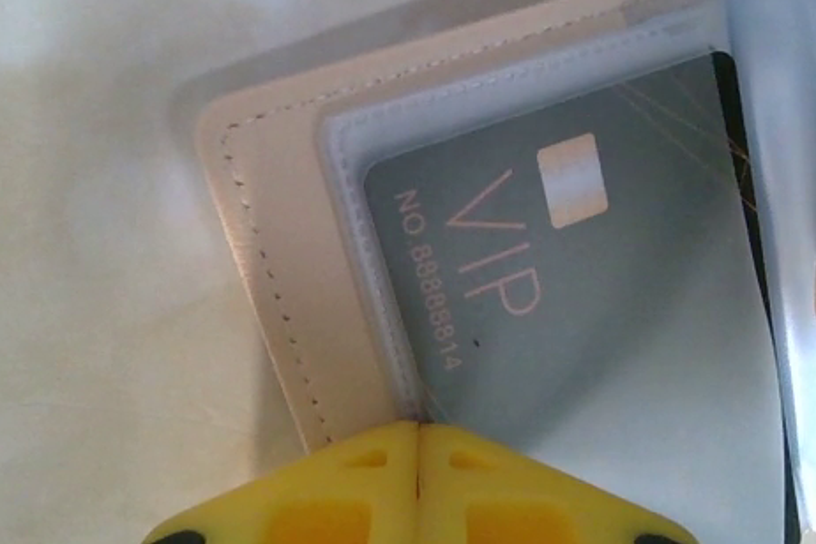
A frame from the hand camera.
the grey VIP card @ [567, 241] approach depth from the gripper tips = 2 cm.
the grey VIP card @ [567, 241] left/right from fingers = Right: 2 cm.
